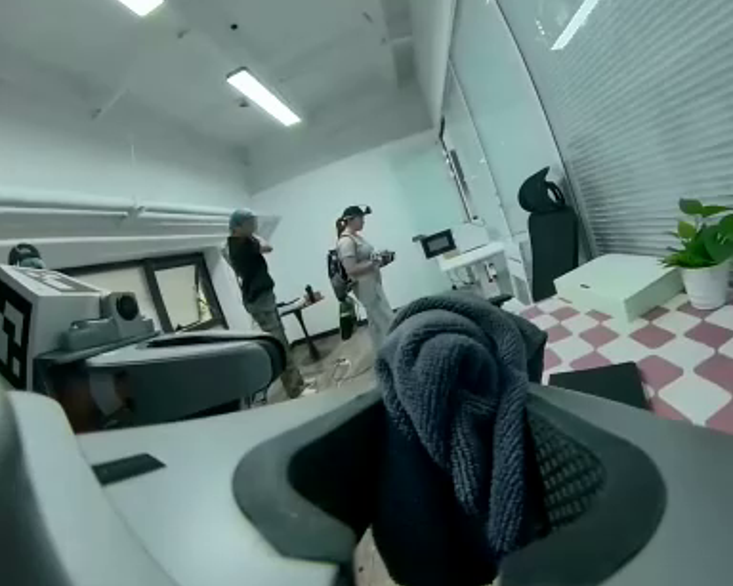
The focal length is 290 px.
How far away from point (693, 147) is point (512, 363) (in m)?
0.747

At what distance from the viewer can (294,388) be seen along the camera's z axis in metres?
2.918

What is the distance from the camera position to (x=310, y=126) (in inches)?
161.62

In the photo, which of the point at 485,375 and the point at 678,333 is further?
the point at 678,333

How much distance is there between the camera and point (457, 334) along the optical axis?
0.296ft

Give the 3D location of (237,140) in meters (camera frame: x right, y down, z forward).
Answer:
(-2.091, -2.226, 4.066)

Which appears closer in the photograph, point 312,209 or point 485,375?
point 485,375

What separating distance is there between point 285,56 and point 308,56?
267mm

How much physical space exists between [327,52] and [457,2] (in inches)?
81.47

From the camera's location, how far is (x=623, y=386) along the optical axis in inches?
12.33

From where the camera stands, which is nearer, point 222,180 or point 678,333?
point 678,333

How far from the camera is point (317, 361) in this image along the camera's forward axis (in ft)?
12.070

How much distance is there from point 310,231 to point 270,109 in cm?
188.2

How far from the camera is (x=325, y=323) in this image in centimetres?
447.5

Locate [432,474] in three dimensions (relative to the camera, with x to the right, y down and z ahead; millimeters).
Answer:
(19, 60, 89)

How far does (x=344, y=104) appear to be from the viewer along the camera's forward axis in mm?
3937

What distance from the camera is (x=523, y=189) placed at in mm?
1106

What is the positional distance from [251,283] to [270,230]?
6.512 ft

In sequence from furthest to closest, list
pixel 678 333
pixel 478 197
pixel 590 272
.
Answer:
1. pixel 478 197
2. pixel 590 272
3. pixel 678 333

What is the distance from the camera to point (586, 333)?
0.513 m

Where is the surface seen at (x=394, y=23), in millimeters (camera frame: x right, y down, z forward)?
(123, -2955, 2382)

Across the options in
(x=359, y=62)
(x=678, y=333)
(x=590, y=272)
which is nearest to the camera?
(x=678, y=333)

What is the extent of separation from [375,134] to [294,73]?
57.83 inches
